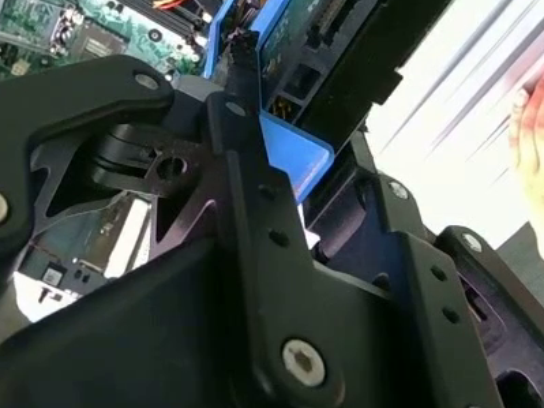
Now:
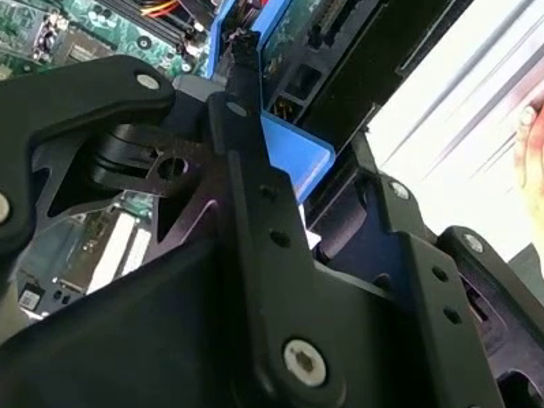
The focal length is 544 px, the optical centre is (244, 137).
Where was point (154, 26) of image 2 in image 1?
[165, 19]
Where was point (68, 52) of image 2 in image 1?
[83, 46]
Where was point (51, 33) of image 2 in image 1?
[67, 28]
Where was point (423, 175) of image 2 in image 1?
[422, 157]
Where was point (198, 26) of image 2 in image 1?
[206, 17]
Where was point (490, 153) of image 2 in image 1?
[486, 135]
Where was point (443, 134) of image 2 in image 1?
[441, 117]
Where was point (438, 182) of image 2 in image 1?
[437, 164]
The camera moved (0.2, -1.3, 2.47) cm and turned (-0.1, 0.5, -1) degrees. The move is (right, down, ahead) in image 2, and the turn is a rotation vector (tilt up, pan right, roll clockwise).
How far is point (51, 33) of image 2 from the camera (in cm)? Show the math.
Match in image 1: (67, 28)
Lens distortion: small
Corrected for the turn = (67, 28) rotated by (0.1, -0.5, 1) degrees = (64, 24)
Shift in x = 64 - 51 = 13 px
Pixels from centre = 64 - 244 = -180 px
Depth = (focal length × move right - pixels from centre × move ahead) / shift = (544 × 0.2 - (-180) × 2.47) / 13 = (108.8 - (-444.6)) / 13 = 553.4 / 13 = 42.6 cm
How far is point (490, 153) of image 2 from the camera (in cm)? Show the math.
Match in image 1: (486, 135)
Lens distortion: small
Corrected for the turn = (486, 135) rotated by (0.1, -0.5, 1) degrees = (480, 138)
Shift in y = 138 - 153 = -15 px
Pixels from centre = 138 - 137 = 1 px
Depth = (focal length × move down - pixels from centre × move ahead) / shift = (544 × (-1.3) - 1 × 2.47) / (-15) = (-707.2 - 2.47) / (-15) = -709.67 / (-15) = 47.3 cm
